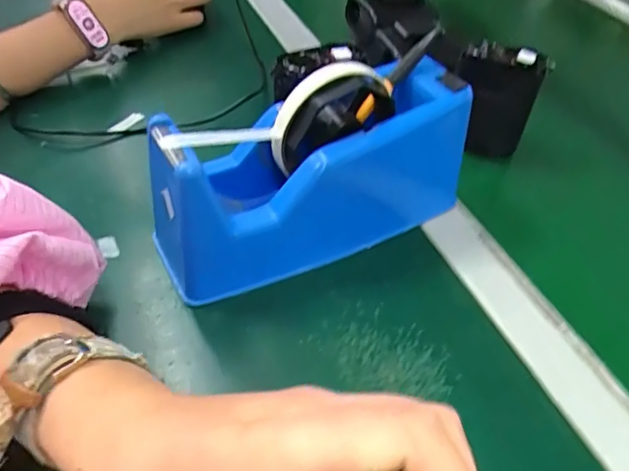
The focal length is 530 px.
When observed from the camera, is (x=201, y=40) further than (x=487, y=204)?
No

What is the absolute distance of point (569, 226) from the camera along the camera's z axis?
3.513 ft

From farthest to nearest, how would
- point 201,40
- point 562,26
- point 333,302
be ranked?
1. point 562,26
2. point 201,40
3. point 333,302

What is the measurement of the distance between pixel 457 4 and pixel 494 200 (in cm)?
42.4

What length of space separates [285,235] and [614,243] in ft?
3.18

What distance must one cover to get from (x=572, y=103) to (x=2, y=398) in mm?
994

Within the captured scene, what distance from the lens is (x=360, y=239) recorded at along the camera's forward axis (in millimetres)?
351

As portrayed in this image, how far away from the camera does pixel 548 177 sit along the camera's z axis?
1.03 meters

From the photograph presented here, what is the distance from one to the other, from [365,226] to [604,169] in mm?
862

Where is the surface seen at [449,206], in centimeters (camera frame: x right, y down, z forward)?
(9.6, -2.1, 38.1)

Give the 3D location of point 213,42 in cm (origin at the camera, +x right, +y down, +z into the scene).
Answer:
(-11.4, -21.9, 60.6)

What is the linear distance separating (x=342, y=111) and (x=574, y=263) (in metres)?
0.93

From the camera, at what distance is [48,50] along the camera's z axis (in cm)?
47.8

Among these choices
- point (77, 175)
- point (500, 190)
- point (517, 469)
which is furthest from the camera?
point (500, 190)

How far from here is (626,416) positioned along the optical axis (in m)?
0.29

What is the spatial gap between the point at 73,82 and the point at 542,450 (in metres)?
0.48

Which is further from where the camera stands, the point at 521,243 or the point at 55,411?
the point at 521,243

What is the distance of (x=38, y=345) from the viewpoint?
198mm

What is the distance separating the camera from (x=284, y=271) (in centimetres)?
33.1

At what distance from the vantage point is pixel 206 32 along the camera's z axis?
1.968ft

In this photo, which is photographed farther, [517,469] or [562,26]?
[562,26]

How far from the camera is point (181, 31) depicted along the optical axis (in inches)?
22.42

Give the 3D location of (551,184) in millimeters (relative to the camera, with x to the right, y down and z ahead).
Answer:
(461, -99, 1042)
